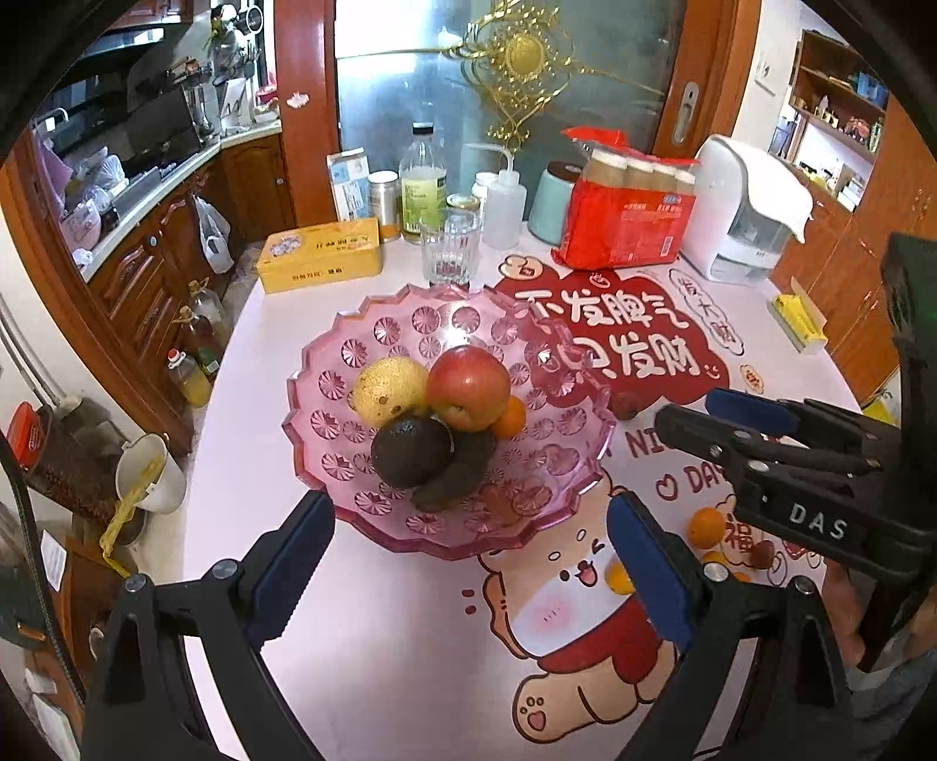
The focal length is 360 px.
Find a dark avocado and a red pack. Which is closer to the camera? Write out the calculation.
Dark avocado: pixel (411, 448), depth: about 26.7 cm
Red pack: pixel (632, 202), depth: about 44.4 cm
Depths: 26.7 < 44.4
Closer to the camera: dark avocado
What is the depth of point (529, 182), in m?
0.580
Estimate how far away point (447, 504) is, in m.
0.264
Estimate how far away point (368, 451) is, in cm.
30.8
